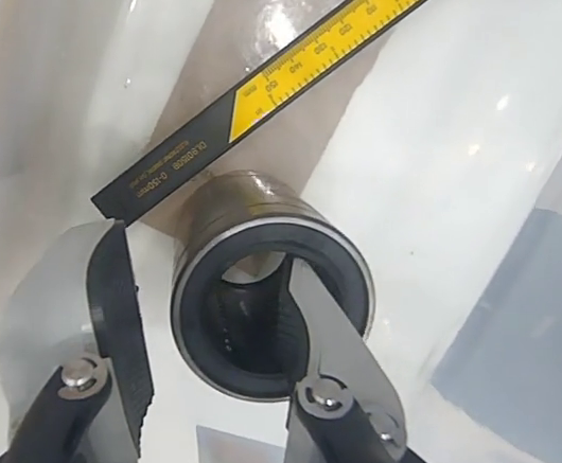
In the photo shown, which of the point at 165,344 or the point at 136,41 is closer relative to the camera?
the point at 136,41

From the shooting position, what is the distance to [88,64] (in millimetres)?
162

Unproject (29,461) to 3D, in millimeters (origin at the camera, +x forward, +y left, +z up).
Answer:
(74, 40, -37)

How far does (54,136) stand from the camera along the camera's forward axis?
0.526ft

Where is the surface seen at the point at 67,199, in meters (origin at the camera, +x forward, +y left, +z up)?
(0.174, 0.076, 0.012)

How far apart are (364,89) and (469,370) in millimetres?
124

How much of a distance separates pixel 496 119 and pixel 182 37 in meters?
0.118

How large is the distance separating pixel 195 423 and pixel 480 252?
136 millimetres

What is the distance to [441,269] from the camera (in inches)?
8.34

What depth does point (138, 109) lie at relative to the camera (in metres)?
0.173

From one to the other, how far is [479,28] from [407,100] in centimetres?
3.4

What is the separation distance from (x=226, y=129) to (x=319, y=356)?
0.094 metres

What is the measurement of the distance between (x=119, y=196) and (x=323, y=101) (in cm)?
7.9

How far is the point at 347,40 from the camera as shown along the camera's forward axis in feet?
0.575

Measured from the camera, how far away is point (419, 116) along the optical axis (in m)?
0.195

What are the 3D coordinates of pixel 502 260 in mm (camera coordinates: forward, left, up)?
(216, -88, -12)

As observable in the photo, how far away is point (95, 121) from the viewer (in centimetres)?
17.1

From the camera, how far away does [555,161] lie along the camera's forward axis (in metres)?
0.210

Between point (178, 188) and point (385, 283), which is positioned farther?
point (385, 283)

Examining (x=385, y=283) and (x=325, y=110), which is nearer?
(x=325, y=110)

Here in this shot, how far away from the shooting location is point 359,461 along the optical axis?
0.081 meters
